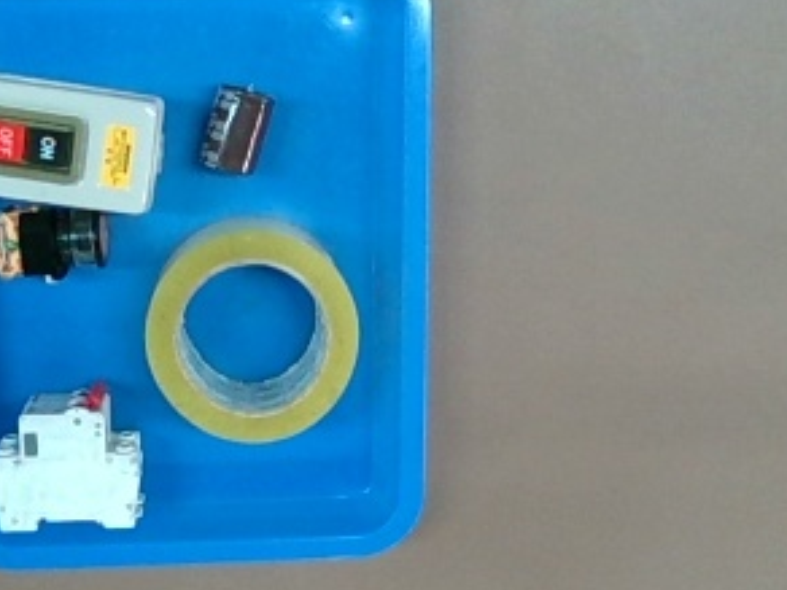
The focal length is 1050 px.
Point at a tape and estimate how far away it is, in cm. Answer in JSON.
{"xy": [270, 408], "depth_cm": 55.0}
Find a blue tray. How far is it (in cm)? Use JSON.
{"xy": [313, 22], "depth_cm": 54.8}
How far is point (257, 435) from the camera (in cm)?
54.5
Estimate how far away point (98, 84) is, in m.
0.549
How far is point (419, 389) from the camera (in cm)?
56.7
